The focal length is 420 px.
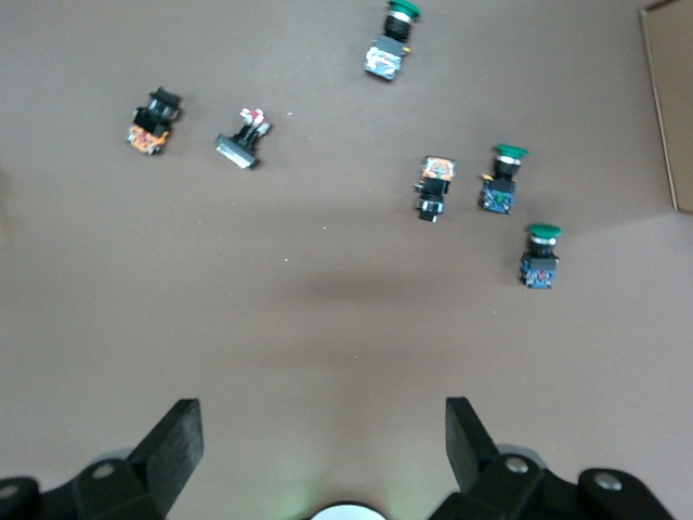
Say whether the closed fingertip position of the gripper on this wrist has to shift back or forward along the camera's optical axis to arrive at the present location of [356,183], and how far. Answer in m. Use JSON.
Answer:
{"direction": "forward", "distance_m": 0.362}

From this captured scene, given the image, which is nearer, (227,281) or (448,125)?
(448,125)

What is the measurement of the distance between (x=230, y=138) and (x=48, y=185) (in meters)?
0.258

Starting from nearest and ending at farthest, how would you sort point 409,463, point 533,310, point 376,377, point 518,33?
1. point 518,33
2. point 533,310
3. point 376,377
4. point 409,463

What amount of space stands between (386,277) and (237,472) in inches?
15.68

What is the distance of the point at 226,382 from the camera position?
0.613m

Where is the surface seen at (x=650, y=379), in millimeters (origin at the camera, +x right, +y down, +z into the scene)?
(430, 169, 593)

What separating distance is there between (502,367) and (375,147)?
35.4cm

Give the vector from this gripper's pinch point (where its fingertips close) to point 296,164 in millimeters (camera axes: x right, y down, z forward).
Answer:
(-55, -181, 357)

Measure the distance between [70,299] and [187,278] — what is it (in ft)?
0.570

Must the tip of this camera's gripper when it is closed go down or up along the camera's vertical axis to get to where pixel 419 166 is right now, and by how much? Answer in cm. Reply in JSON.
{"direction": "up", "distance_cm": 17.7}

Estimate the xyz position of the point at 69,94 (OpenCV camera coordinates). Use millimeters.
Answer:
(-340, -203, 504)

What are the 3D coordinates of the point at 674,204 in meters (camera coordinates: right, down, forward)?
(0.407, -0.072, 0.520)

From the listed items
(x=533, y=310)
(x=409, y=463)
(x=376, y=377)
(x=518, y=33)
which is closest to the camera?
(x=518, y=33)

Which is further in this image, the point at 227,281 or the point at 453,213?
the point at 227,281

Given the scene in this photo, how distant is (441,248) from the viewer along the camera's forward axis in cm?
54.7

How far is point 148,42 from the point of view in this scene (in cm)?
48.5

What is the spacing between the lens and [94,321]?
23.24 inches

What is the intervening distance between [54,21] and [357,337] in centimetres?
53.2

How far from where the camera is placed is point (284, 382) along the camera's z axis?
61.0 cm

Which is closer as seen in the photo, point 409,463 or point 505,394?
point 505,394

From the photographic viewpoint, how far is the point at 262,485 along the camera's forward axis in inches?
26.17

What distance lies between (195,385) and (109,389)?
0.432 ft

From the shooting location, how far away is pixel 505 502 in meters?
0.092

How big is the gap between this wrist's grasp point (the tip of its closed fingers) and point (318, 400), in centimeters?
47.7

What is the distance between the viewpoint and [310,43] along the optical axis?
1.579ft

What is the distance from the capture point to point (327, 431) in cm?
63.2
